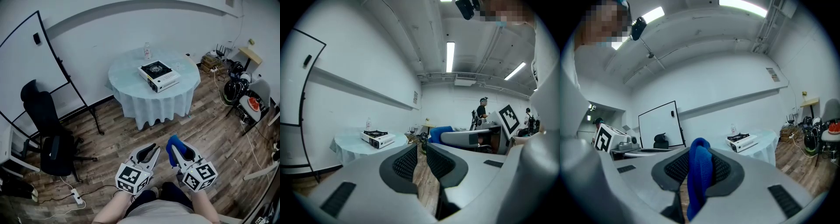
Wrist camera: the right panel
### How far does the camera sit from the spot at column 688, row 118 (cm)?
150.3 centimeters

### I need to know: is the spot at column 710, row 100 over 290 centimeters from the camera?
No

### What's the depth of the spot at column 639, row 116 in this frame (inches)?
53.2 inches

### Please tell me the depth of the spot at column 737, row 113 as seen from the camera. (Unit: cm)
138.8 centimeters

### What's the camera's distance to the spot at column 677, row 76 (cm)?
156.7 centimeters

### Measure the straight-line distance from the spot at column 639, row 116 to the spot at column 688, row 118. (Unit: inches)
51.6 inches

